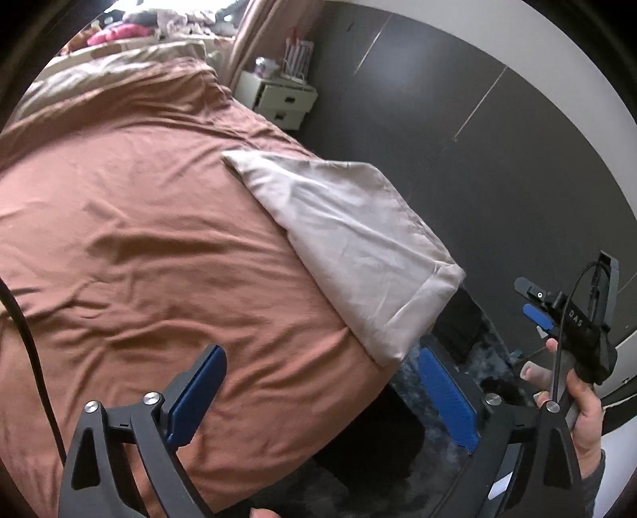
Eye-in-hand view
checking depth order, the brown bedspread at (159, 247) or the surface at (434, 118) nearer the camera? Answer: the brown bedspread at (159, 247)
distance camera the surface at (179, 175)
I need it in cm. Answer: 33 cm
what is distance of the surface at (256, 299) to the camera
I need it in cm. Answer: 27 cm
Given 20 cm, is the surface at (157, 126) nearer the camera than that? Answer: no
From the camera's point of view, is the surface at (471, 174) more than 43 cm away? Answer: yes
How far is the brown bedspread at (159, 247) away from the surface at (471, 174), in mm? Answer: 1195 mm
